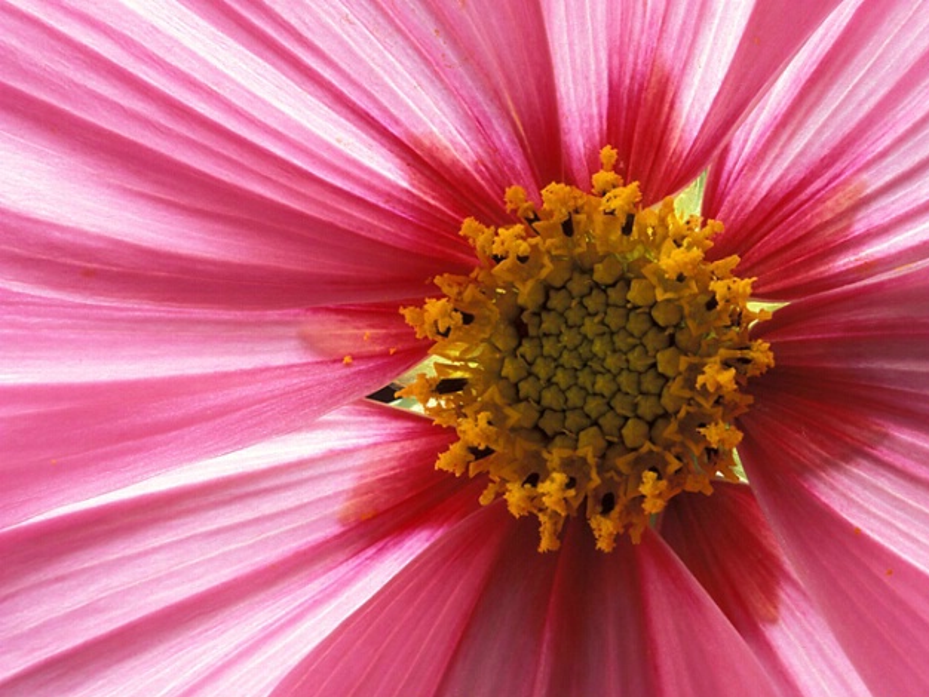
What's the minimum gripper opening that fits around the yellow pollen ring? 13 millimeters.
